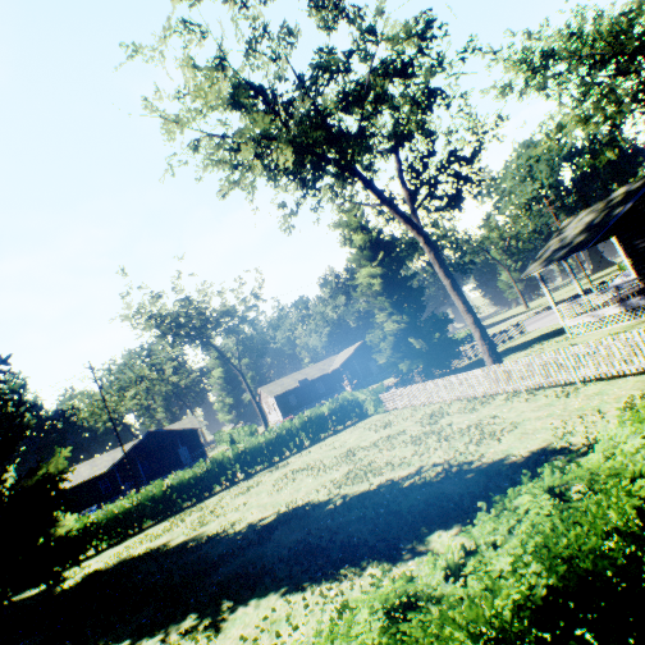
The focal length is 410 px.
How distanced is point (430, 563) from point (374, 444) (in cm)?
1542

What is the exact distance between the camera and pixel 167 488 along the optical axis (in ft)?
81.4

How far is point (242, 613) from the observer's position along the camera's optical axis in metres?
8.34

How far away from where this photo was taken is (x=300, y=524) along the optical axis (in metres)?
12.5

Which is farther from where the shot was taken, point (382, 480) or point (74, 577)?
point (74, 577)

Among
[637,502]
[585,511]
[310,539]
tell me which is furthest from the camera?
[310,539]

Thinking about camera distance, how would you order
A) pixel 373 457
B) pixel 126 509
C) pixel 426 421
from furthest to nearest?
pixel 126 509
pixel 426 421
pixel 373 457

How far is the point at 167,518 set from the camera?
77.7 feet

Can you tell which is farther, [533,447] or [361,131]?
[361,131]

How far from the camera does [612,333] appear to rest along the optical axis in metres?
21.2

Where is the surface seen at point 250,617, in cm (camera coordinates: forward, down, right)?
(805, 605, -149)

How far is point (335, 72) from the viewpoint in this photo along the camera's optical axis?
18.9 meters

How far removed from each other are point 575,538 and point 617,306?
22.7 metres

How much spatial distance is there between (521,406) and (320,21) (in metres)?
17.1

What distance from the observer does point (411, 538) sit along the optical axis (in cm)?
860

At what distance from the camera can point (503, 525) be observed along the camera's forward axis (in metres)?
4.28

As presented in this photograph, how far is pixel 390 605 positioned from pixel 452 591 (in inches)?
24.6

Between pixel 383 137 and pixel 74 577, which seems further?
pixel 383 137

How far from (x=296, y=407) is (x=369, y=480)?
163 feet

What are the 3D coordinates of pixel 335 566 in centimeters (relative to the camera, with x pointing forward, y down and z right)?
(857, 523, 27)

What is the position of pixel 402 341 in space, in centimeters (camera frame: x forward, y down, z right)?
(3378, 158, 643)

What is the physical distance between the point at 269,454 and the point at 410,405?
33.0ft

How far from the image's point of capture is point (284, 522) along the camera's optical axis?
13.3m
